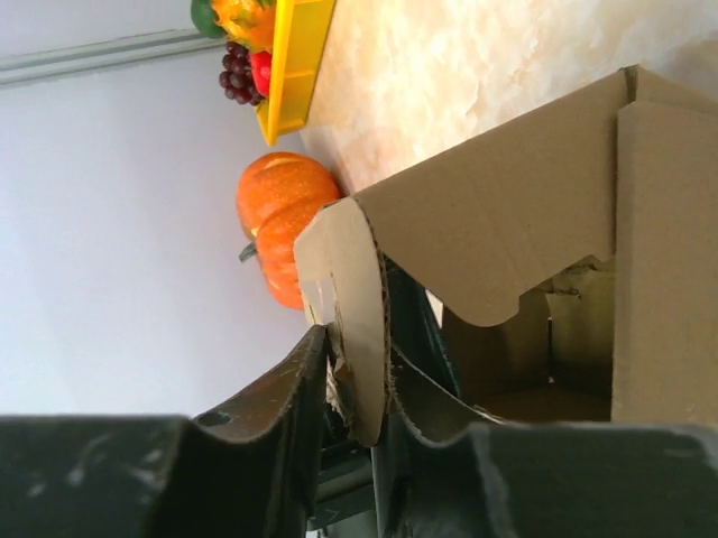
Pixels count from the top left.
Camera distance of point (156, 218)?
~0.698 metres
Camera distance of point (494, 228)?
~0.117 metres
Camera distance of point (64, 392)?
~0.640 metres
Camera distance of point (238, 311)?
~0.713 metres
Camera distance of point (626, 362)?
~0.126 metres
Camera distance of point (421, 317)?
~0.207 metres
